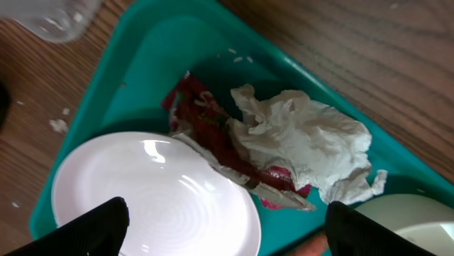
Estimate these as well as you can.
TCP delta to the plate near (194, 215): Left: 3.0 centimetres; down: 9.5 centimetres; forward: 8.6 centimetres.
the tray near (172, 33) gripper-relative location: Left: 3.8 centimetres; up: 6.1 centimetres; forward: 10.3 centimetres.
the tissue near (294, 134) distance from viewpoint: 14.0 centimetres.
claw alignment to the tissue near (294, 134): Right: 4.1 centimetres; up: 0.7 centimetres.
